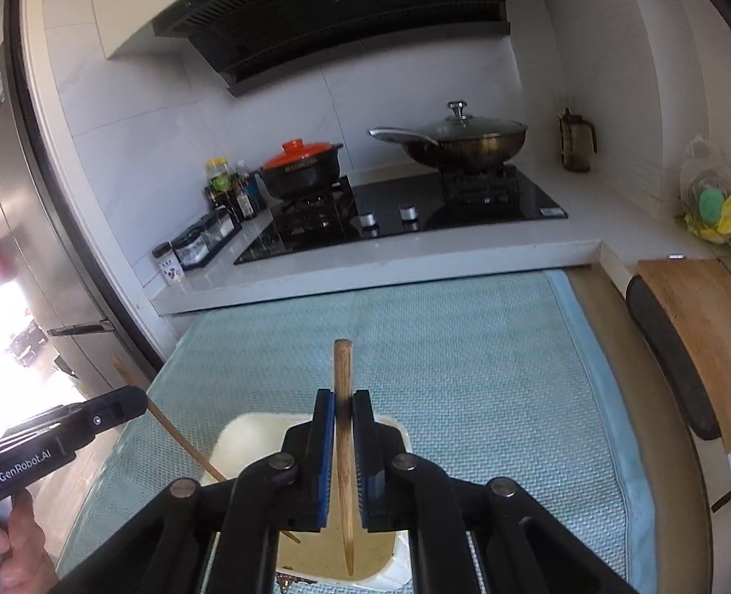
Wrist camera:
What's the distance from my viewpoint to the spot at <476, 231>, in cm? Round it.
~56 cm

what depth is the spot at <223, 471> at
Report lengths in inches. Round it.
~9 in

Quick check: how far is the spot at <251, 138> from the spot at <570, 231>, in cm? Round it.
~101 cm

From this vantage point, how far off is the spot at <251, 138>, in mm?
~982 mm

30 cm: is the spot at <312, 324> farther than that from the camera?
yes

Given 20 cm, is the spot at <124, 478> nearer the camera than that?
no

